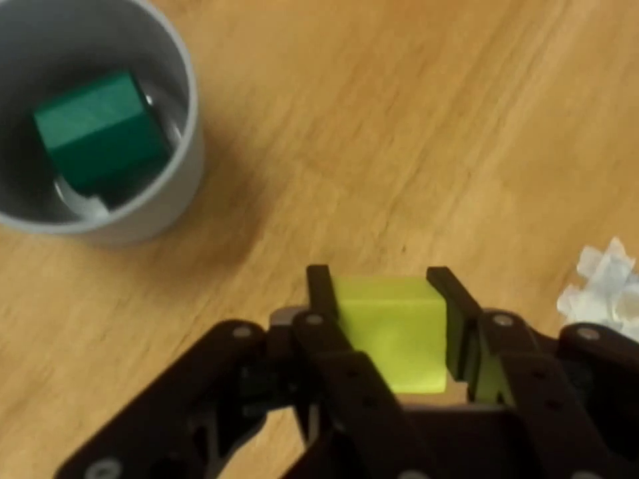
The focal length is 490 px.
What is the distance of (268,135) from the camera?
8.50 inches

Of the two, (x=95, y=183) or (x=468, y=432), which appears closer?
(x=468, y=432)

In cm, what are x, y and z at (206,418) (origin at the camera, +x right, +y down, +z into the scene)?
(-2.3, 3.6, 9.6)

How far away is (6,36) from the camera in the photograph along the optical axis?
163 millimetres

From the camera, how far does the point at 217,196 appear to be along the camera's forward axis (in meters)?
0.21

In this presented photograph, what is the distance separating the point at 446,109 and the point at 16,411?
0.727 feet

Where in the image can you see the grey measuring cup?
[148,218]

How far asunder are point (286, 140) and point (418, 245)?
2.89 inches

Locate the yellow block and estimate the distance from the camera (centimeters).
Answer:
[394, 339], 14.8 centimeters

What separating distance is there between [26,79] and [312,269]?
13.1 centimetres

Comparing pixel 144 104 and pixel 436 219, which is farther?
pixel 436 219

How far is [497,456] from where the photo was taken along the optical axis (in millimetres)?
86

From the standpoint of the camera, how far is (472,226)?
21.5cm

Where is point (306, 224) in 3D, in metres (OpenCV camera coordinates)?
(-0.006, -0.006, 0.210)

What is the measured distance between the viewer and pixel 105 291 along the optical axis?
0.652 ft

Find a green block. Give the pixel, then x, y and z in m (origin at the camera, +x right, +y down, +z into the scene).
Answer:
(94, 126), at (-0.081, -0.041, 0.171)

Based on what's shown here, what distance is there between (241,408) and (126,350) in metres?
0.10

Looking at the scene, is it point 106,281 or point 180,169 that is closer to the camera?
point 180,169

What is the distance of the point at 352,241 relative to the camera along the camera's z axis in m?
0.21

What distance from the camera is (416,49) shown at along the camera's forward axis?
0.23 meters
